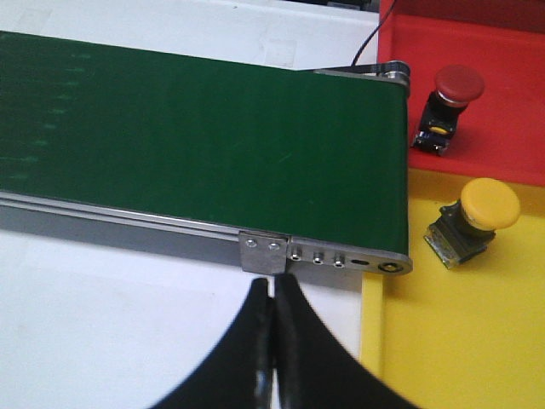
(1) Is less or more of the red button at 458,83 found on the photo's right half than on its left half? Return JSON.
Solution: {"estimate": "more"}
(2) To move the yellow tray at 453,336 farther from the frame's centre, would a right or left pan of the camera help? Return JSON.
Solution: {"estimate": "left"}
